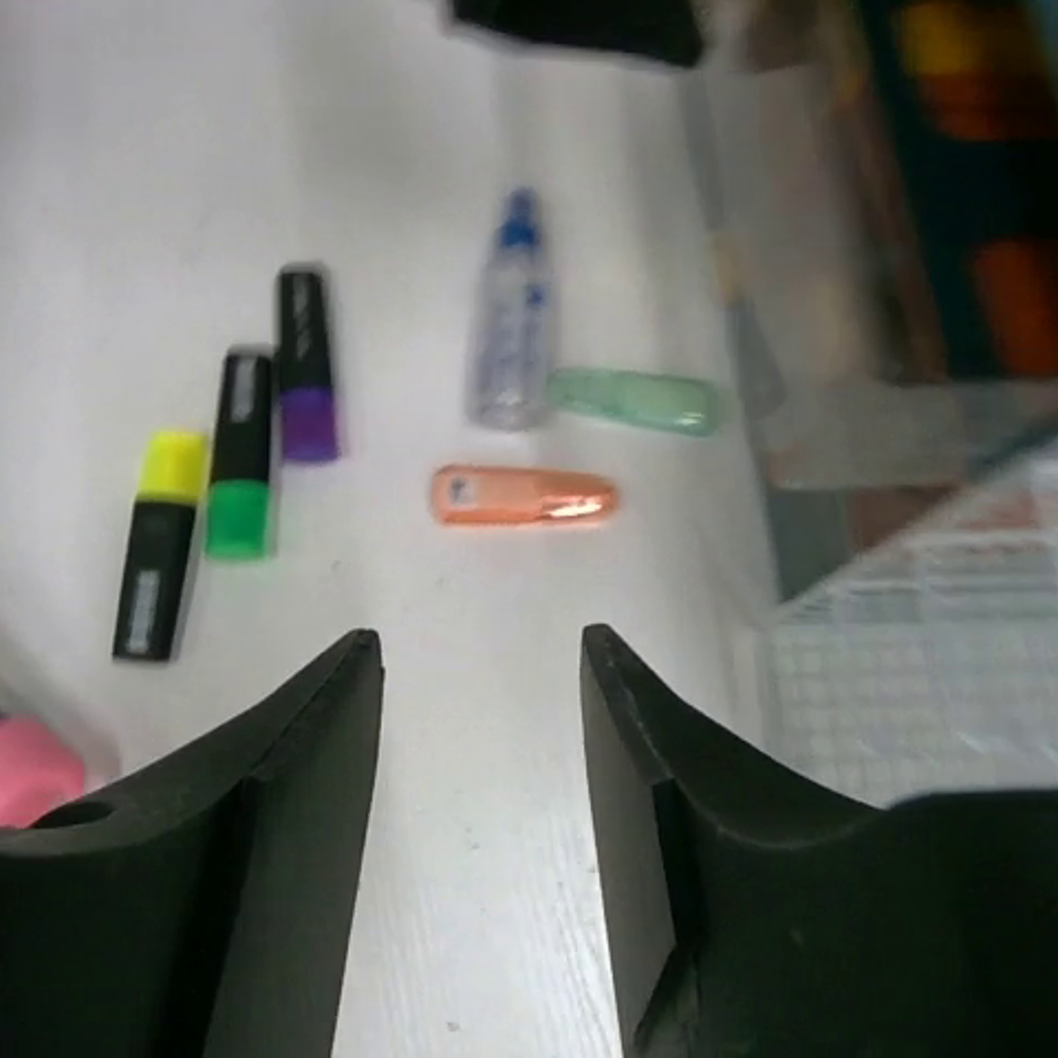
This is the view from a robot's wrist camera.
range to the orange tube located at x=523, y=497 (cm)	40.2
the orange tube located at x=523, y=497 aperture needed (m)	0.027
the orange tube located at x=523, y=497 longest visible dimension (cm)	8.7
